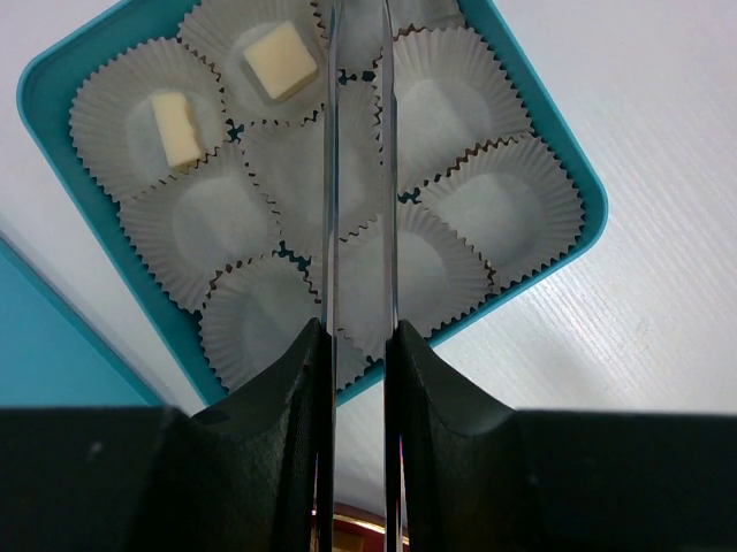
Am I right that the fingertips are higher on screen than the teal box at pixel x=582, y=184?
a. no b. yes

a. no

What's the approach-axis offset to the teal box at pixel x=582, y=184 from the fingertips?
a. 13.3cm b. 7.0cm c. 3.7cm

b. 7.0cm

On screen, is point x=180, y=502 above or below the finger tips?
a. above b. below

b. below

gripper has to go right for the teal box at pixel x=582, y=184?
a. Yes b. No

a. Yes

